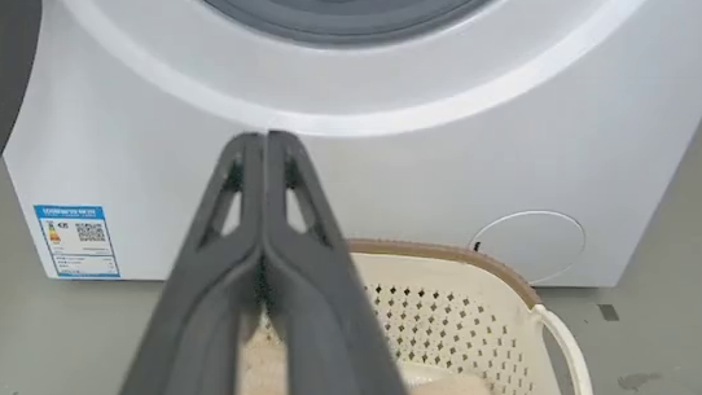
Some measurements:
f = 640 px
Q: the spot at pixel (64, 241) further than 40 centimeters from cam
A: yep
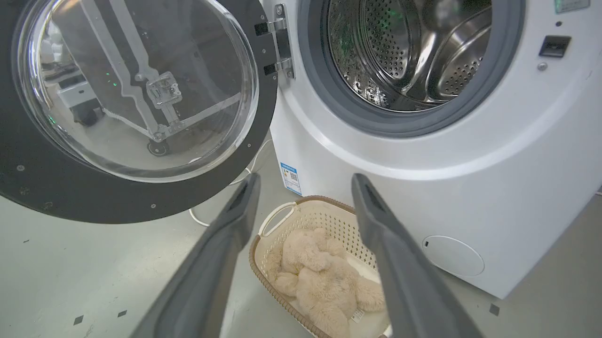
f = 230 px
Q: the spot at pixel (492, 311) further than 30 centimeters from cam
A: yep
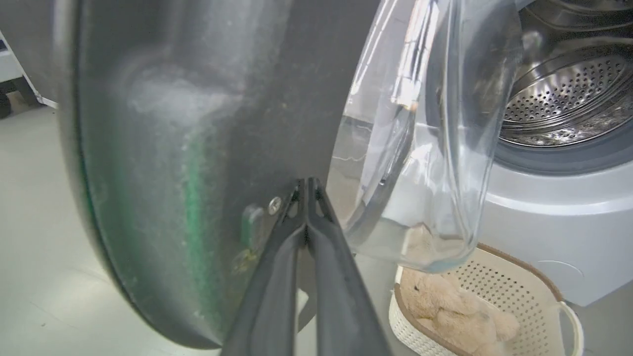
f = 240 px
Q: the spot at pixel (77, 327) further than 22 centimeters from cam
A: yep
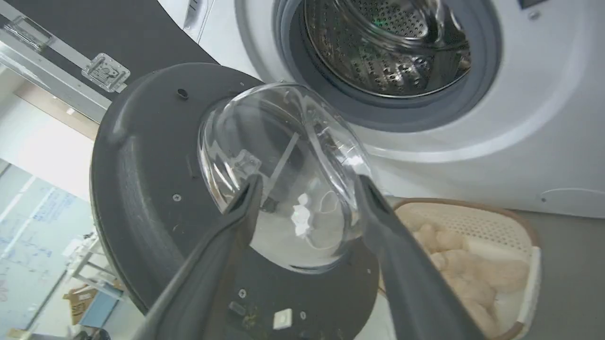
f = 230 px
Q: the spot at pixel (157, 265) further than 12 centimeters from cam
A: yep
